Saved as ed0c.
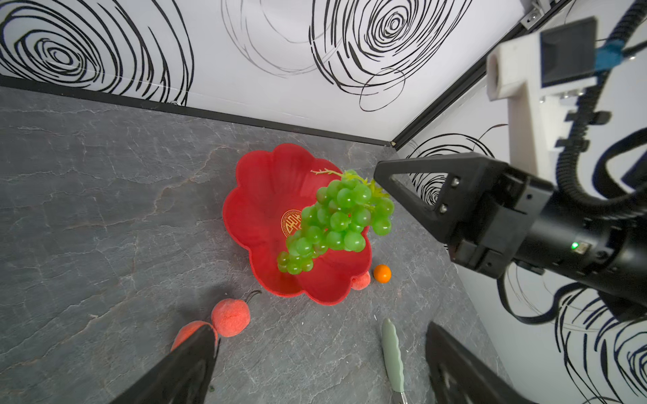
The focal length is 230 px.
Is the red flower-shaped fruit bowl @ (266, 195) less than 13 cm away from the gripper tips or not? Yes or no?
No.
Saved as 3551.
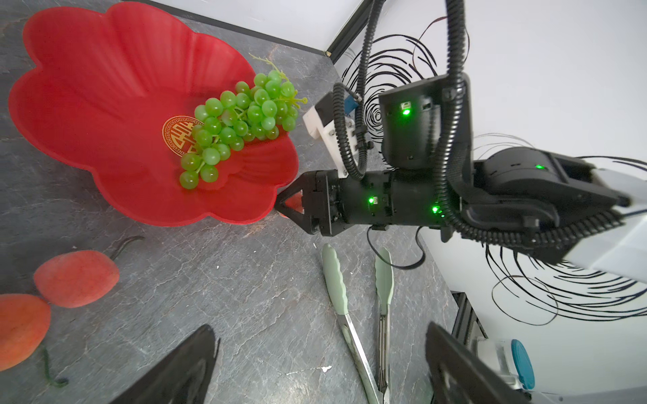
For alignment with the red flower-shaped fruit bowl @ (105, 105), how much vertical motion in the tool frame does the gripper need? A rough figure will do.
7 cm up.
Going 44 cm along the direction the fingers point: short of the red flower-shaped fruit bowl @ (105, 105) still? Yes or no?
No.
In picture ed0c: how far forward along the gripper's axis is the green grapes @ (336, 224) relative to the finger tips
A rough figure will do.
Approximately 11 cm.
